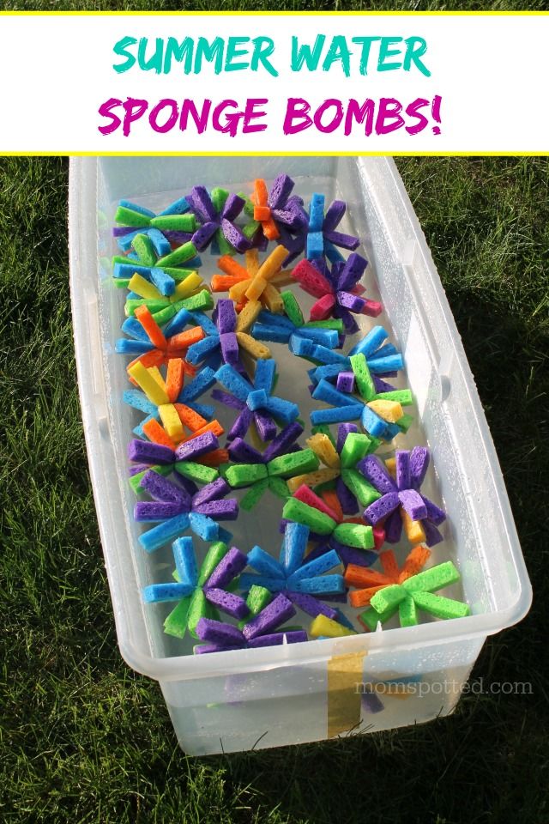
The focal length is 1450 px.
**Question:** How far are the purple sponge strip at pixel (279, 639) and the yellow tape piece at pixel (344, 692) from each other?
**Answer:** Roughly 0.09 meters in a straight line.

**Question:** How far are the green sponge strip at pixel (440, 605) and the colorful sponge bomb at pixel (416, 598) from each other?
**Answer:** Roughly 0.03 meters in a straight line.

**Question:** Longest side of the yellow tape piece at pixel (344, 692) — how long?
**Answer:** 0.09 meters, roughly.

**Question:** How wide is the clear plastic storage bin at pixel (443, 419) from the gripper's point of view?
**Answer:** Somewhere near 0.43 meters.

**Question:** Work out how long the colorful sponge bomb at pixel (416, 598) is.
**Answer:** About 0.11 meters.

